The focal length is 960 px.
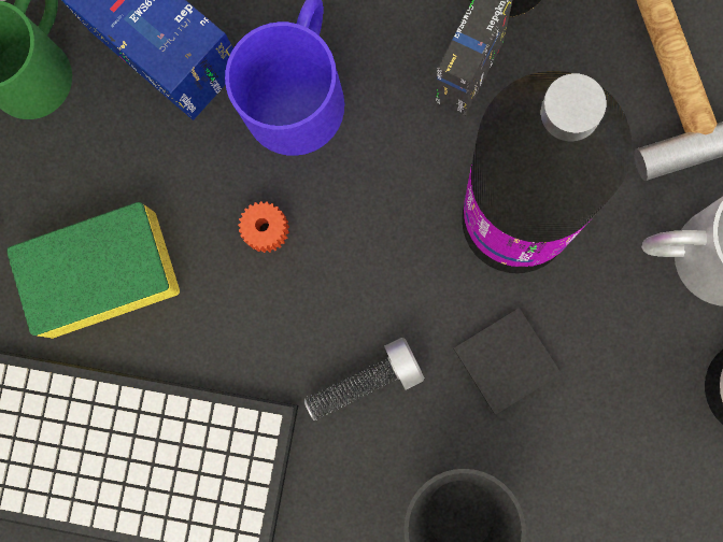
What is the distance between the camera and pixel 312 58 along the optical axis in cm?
79.1

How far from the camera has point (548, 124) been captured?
0.478m

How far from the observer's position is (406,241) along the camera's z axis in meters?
0.782

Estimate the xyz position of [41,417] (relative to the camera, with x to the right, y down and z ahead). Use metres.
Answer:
(-0.255, 0.117, 0.768)

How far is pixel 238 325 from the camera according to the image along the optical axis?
782mm

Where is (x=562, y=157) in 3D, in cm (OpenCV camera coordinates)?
(10.5, -5.9, 50.0)

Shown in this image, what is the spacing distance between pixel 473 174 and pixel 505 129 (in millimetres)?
74

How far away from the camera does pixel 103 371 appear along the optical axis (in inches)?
30.35

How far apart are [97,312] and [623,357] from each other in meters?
0.415

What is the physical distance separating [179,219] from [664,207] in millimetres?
396

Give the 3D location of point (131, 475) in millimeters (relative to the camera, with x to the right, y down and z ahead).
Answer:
(-180, 161, 755)

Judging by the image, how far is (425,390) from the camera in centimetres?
76.5

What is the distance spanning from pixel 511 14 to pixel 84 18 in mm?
342

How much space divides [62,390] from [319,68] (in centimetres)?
33.5

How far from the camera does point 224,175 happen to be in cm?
79.9

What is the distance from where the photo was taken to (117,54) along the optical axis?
80.5 cm

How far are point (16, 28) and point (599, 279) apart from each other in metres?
0.519

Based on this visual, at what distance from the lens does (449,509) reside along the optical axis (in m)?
0.748
